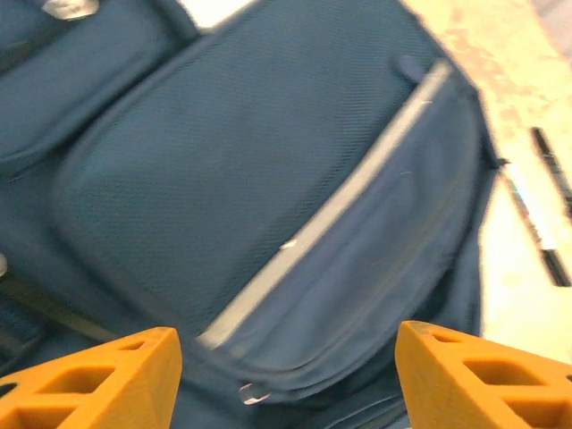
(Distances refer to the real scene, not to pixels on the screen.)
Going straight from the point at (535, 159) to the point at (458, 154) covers 24.2 centimeters.
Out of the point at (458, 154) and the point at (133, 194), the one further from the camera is the point at (458, 154).
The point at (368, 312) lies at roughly 18.9 centimeters from the camera.
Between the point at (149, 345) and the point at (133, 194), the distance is 8.6 centimeters.
